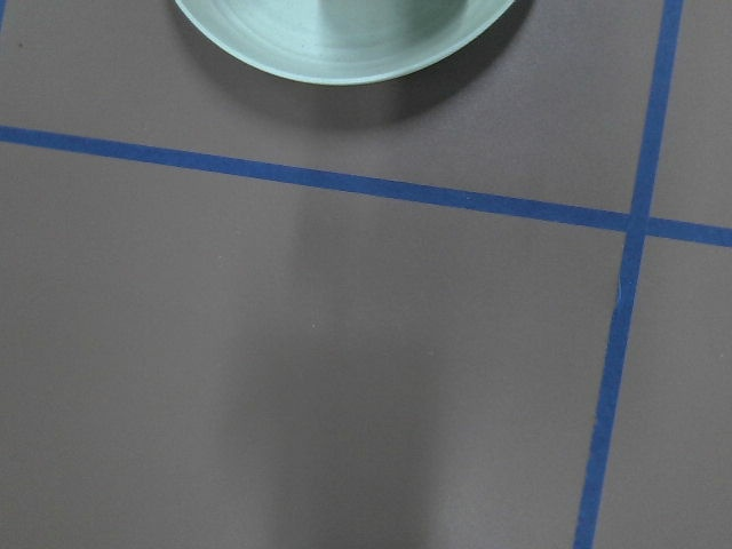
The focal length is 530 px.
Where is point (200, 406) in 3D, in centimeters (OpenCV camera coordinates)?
(-9.9, 8.0, 31.5)

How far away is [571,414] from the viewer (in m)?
0.29

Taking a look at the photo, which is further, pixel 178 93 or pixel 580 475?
pixel 178 93

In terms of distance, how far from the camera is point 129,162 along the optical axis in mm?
324

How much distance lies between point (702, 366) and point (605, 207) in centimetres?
10.1

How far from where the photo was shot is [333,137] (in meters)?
0.31

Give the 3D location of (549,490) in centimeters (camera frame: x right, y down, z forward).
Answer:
(10.2, 12.1, 29.3)

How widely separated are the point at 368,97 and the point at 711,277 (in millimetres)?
216

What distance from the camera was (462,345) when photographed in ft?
0.99

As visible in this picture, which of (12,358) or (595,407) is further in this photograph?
(12,358)

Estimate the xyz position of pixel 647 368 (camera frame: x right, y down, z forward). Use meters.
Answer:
(0.155, 0.053, 0.290)

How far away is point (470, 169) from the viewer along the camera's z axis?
0.30 metres

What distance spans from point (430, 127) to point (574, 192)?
0.293ft

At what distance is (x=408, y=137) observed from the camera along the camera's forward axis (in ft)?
1.01

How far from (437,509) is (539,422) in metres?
0.08

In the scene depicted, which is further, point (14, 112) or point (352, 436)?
point (14, 112)

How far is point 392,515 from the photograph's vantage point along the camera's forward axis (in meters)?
0.30

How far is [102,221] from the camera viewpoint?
1.065 ft

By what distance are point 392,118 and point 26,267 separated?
24.4 cm

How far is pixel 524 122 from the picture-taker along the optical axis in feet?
0.98

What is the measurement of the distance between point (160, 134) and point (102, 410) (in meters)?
0.17
